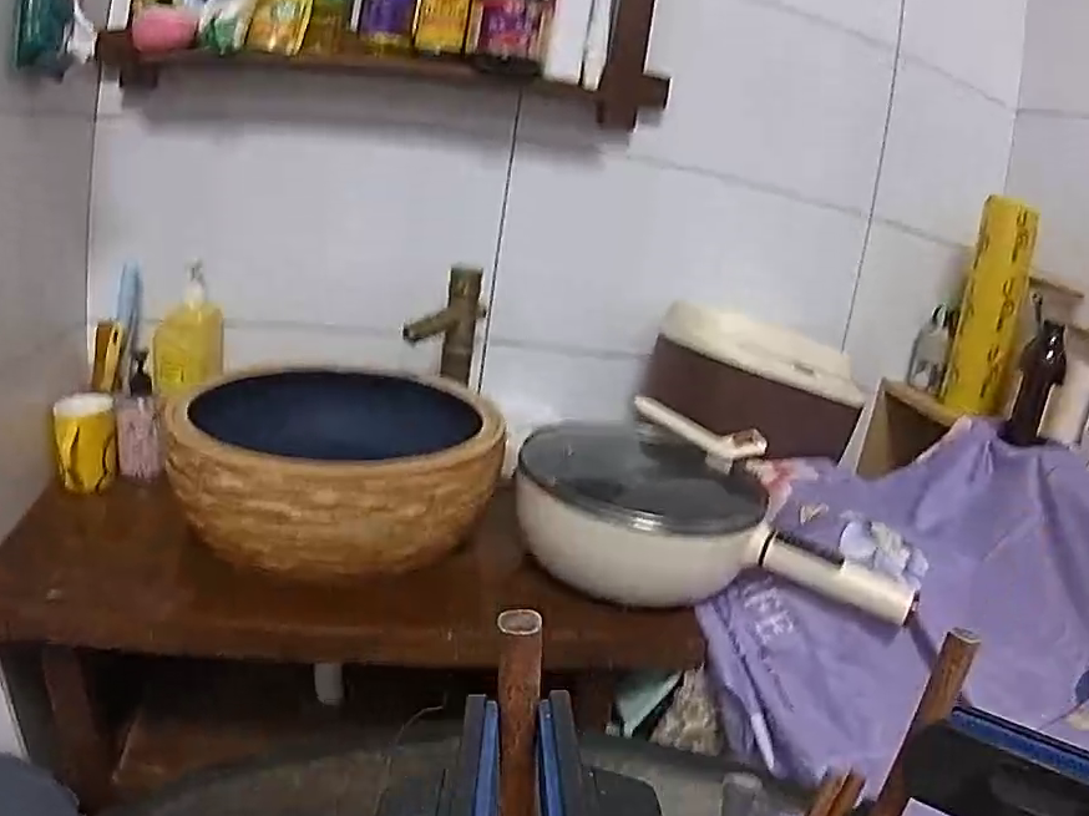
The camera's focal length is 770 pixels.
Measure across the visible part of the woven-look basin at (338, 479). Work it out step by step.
True size ≈ 34.7 cm
Edge pixels: (165, 463), (495, 488)
Apparent size = √((495 - 165)² + (488 - 463)²) = 331 px
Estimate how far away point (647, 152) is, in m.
1.00
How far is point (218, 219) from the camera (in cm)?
94.2
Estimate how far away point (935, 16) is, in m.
0.94
